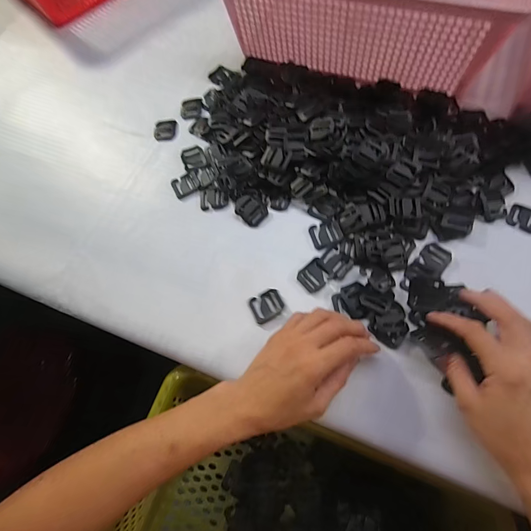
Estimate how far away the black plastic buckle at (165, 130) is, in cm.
43.4
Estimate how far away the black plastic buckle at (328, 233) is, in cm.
35.2
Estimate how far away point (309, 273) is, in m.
0.33
